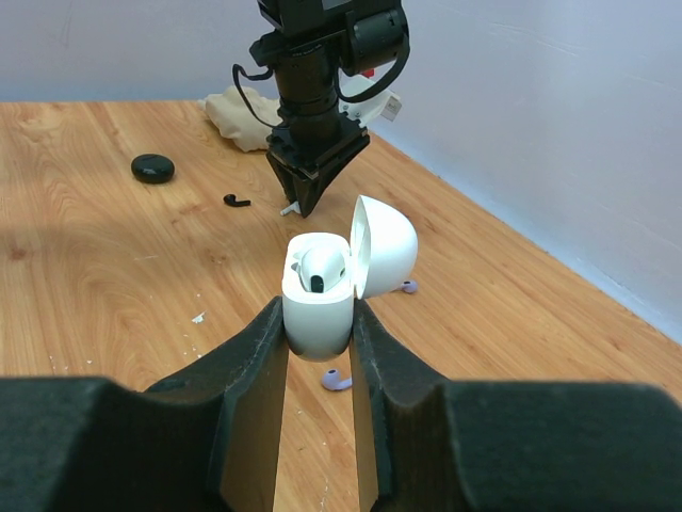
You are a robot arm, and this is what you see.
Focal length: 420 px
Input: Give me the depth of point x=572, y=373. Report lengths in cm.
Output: 41.0 cm
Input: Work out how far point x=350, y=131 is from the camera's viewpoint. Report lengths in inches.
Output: 17.6 in
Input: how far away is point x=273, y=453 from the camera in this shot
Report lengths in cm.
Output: 10.6 cm
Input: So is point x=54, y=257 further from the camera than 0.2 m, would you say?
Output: yes
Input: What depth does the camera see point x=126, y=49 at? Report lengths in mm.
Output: 646 mm
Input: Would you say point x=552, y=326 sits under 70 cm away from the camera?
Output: yes
